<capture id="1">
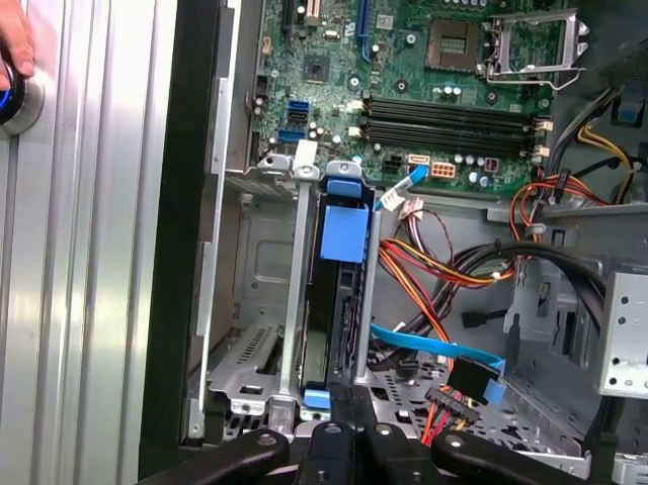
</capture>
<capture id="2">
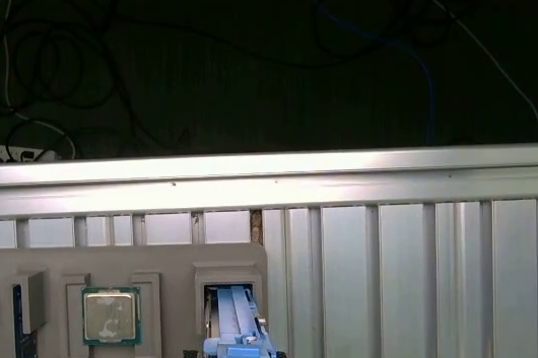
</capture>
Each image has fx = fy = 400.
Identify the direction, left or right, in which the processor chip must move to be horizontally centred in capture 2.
right
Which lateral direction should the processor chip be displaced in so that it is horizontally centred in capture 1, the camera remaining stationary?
left
